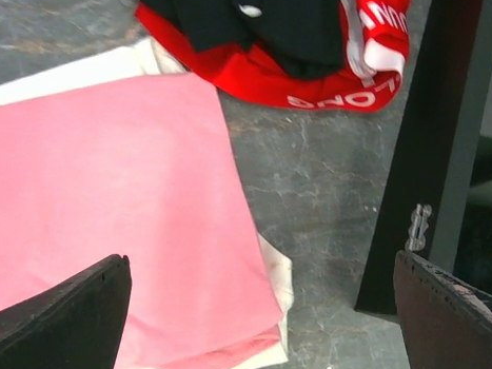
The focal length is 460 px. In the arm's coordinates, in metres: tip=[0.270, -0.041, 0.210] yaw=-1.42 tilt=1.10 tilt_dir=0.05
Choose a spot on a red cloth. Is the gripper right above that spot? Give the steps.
Red cloth: pixel (8, 192)
Where the gripper would land: (218, 281)
Gap right in the picture ~ -0.134 m
Gap up in the picture ~ 0.055 m
Picture right, in the arm's axes = (cos(yaw), sin(yaw)) = (cos(-1.42), sin(-1.42)) = (0.150, -0.989)
Picture up, in the arm's axes = (-sin(yaw), cos(yaw)) = (0.989, 0.150)
Move = gap right * picture right + gap up * picture up = -0.134 * (0.150, -0.989) + 0.055 * (0.989, 0.150) = (0.034, 0.141) m
Goal = tip + move = (0.270, -0.041) + (0.034, 0.141) = (0.304, 0.100) m
Distance to move = sqrt(0.034**2 + 0.141**2) = 0.145 m
Lined up (within 0.02 m)? 0.145 >= 0.02, so no
